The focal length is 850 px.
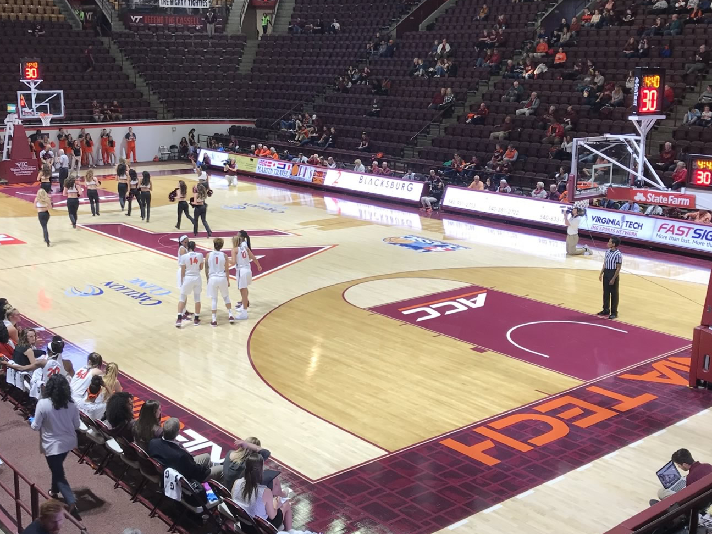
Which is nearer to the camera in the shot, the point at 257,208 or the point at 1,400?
the point at 1,400

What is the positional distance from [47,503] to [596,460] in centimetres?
661

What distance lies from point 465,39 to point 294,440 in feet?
89.1

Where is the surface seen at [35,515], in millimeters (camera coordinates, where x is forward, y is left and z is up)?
(7320, 2751, -2137)

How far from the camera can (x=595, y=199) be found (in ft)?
72.8

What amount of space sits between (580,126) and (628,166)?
2.69 m

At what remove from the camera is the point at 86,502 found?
29.2ft

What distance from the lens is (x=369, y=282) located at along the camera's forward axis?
18.5m

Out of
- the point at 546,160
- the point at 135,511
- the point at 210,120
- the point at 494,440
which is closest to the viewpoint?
the point at 135,511

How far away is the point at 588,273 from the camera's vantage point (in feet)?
63.4

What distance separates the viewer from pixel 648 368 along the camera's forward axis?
1335cm

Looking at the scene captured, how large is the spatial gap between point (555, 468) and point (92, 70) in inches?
1346

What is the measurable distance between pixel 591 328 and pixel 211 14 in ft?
110

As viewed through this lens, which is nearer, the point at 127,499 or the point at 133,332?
the point at 127,499

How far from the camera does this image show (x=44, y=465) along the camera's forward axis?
9.71 metres

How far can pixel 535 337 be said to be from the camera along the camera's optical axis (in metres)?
14.8

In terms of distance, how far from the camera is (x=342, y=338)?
1485 centimetres

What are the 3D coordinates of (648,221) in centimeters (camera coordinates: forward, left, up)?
(2179, -750, 118)

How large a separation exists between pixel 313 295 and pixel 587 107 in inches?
550

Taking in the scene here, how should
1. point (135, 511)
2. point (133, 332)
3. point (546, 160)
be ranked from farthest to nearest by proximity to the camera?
point (546, 160), point (133, 332), point (135, 511)

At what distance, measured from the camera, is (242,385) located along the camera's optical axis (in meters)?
12.6

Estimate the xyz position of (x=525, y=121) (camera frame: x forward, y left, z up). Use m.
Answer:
(28.50, -5.67, 4.89)

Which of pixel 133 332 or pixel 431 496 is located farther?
pixel 133 332
